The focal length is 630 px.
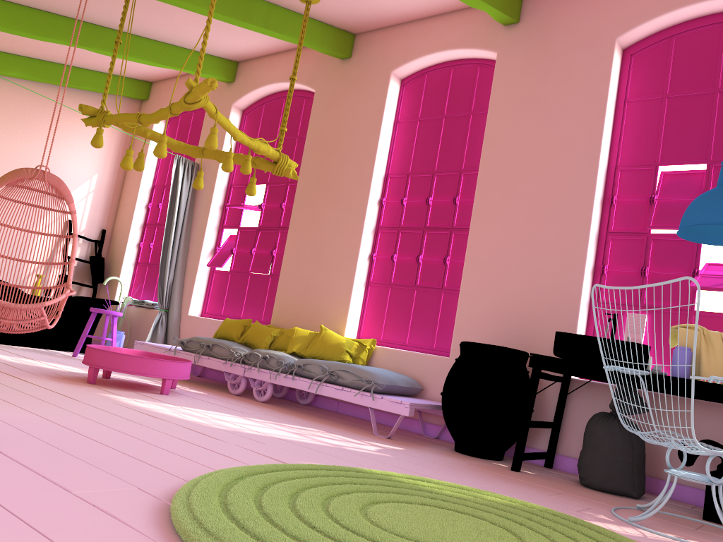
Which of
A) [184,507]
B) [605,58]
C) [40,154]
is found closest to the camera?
[184,507]

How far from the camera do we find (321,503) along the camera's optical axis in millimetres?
2304

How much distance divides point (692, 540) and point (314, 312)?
426cm

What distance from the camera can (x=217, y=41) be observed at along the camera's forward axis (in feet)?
24.3

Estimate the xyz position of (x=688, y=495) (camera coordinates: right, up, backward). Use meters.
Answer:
(2.19, -1.46, -4.20)

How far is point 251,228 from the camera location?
7.85m

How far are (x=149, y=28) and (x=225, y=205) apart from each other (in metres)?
2.28

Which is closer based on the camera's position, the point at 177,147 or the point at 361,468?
the point at 361,468

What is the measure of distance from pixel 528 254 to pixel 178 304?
4.69 meters

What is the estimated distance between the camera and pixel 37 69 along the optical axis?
27.2 ft

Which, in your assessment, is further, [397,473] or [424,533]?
[397,473]

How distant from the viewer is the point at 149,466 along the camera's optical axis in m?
2.61

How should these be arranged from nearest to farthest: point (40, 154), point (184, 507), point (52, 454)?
point (184, 507), point (52, 454), point (40, 154)

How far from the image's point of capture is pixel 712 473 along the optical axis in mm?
3690

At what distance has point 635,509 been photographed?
3.60 metres

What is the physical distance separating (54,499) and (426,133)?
5.27m

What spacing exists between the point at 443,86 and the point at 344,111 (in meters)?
1.14

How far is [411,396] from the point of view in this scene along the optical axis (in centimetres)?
563

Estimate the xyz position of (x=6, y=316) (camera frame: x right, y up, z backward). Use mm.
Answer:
(-2600, -281, -4588)

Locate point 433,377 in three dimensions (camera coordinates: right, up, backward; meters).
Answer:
(0.65, -0.88, -5.59)

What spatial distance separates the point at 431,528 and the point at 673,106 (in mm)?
4252

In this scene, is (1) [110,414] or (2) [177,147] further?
(2) [177,147]

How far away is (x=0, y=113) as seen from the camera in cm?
815
